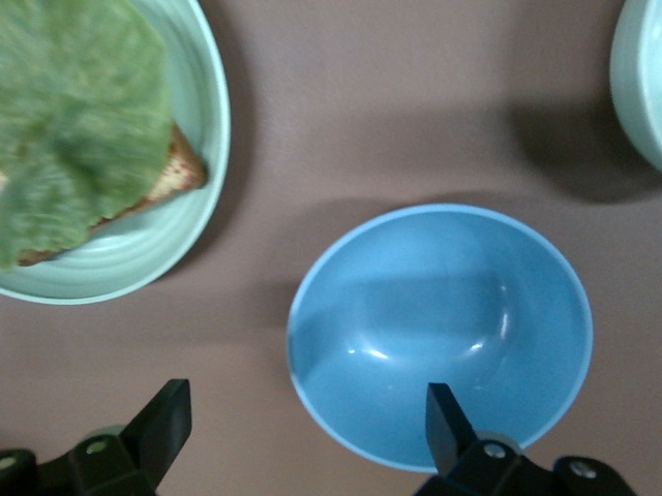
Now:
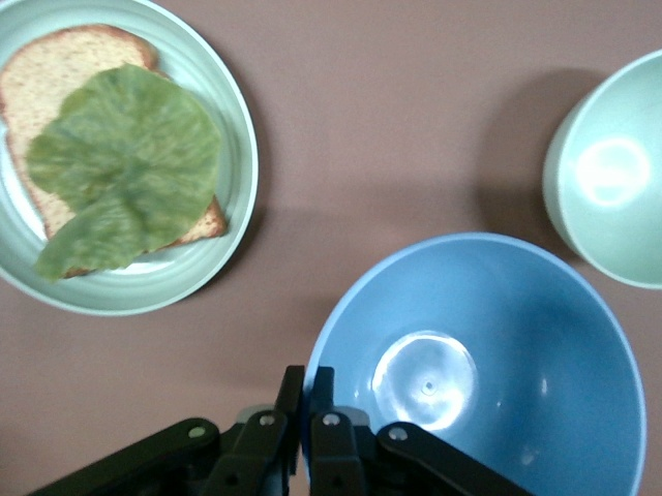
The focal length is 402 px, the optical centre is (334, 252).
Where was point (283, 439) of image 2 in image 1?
on the gripper
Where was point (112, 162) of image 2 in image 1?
[39, 107]
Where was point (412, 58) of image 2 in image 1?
out of view
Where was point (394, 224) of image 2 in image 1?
[426, 140]
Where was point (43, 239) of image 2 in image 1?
out of view
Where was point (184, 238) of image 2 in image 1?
[151, 195]
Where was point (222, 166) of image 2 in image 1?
[188, 95]
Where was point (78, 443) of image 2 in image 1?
hidden
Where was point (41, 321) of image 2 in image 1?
[24, 318]
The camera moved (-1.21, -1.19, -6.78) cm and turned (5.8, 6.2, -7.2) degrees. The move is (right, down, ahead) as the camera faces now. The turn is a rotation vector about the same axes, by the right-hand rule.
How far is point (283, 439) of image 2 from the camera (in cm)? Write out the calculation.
Match in image 1: it moves with the camera, so can't triangulate
Estimated depth ~ 11.1 cm
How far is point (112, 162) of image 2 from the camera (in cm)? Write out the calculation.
Match in image 1: (39, 107)
Lens distortion: small
Without the rotation = (39, 107) rotated by (-5.8, -6.2, 7.2) degrees = (-1, 101)
Disparity in x = -1 - 112 = -113 px
Pixels from centre = -1 - 334 = -335 px
Depth = (focal length * move right - pixels from centre * move ahead) / disparity = (402 * (-1.21) - (-335) * (-6.78)) / (-113) = (-486.42 - 2271.3) / (-113) = -2757.72 / (-113) = 24.4 cm
